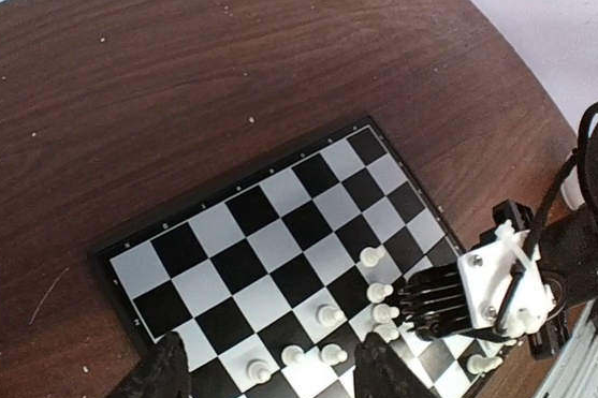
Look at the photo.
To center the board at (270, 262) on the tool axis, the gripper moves 0.1 cm to the left and 8.6 cm down.
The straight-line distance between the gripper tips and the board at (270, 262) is 16.8 cm.
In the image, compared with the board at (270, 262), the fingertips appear lower.
